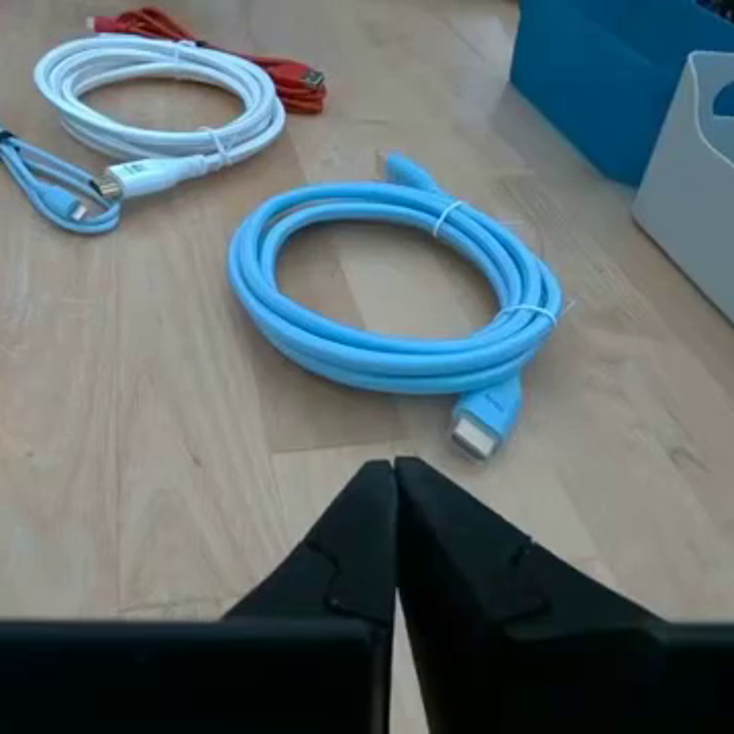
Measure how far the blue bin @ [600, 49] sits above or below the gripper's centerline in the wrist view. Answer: 9.6 centimeters up.
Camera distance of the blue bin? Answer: About 38.6 centimeters.
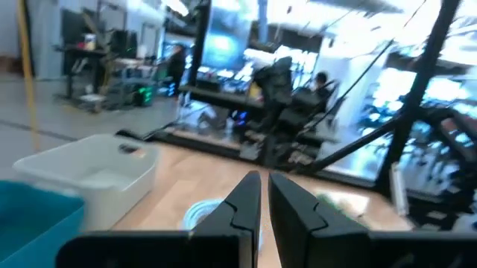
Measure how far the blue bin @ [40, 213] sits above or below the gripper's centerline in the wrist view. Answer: 14.2 centimeters down.
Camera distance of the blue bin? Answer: About 30.6 centimeters.
